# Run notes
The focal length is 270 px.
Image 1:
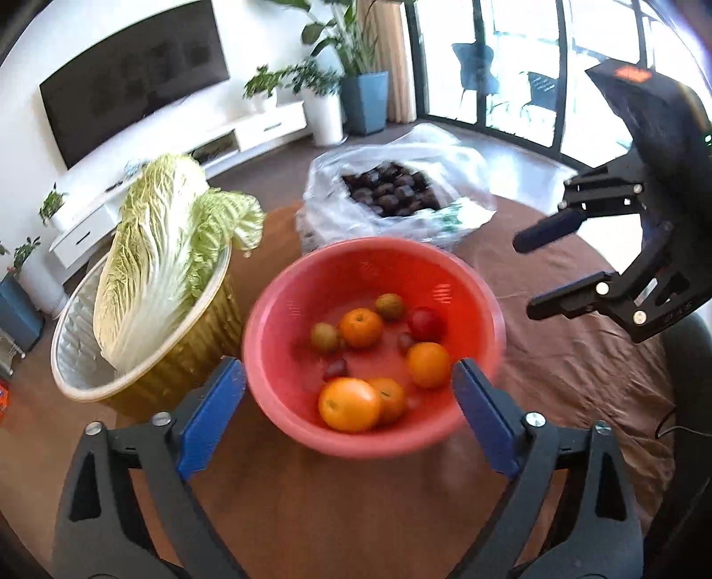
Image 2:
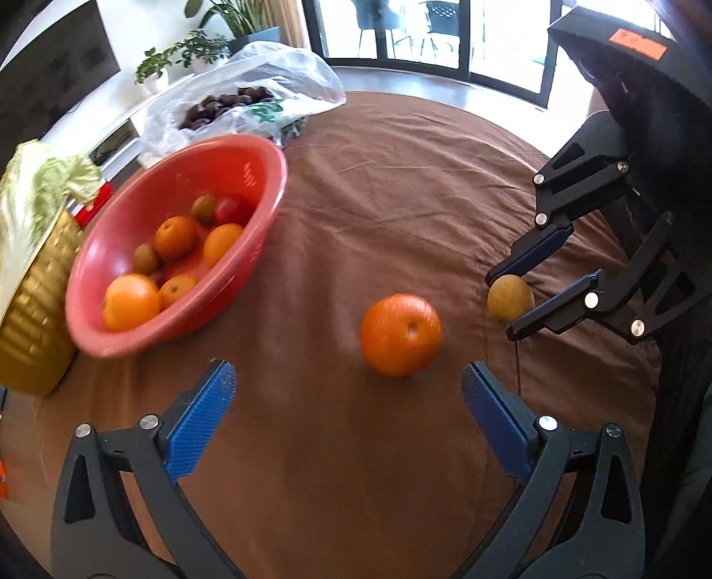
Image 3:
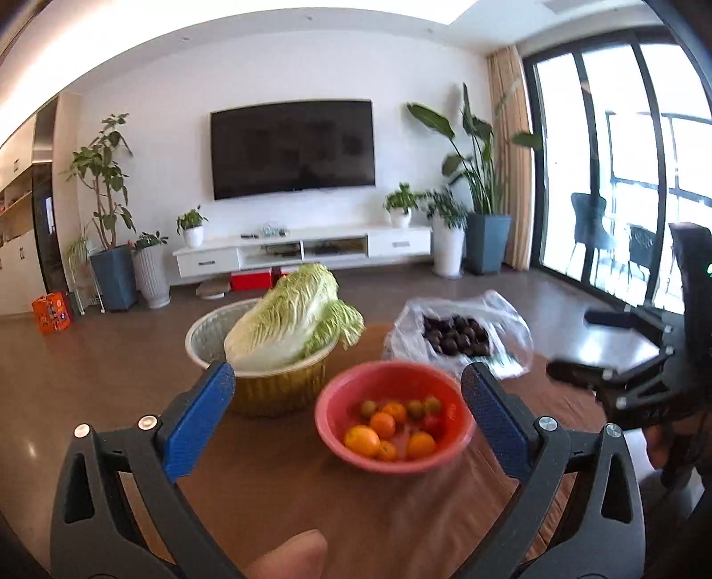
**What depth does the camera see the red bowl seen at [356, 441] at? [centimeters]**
About 25.9 cm.

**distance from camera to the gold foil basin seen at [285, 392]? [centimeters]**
About 34.2 cm.

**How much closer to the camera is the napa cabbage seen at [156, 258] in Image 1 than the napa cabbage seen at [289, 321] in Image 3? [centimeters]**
19.3 cm.

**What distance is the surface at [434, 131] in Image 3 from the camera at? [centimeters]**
About 217.2 cm.

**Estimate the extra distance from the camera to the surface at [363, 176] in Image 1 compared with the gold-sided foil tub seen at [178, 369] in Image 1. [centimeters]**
About 21.7 cm.

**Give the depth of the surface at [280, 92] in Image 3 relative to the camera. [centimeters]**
About 186.1 cm.

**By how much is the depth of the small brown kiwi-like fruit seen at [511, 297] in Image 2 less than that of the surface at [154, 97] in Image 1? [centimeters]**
105.2 cm.

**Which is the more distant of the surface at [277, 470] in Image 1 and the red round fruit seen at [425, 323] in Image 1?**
The red round fruit seen at [425, 323] in Image 1.

